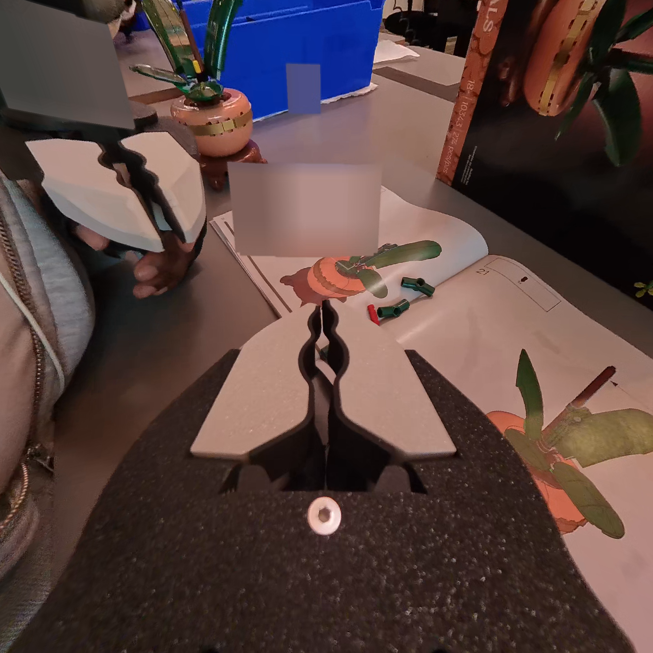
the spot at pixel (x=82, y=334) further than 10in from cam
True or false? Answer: False
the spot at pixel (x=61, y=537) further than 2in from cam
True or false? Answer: True
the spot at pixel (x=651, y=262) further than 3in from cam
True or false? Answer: True
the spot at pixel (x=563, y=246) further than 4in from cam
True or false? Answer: True
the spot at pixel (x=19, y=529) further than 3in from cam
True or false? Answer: True
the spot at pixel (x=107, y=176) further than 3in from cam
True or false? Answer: True
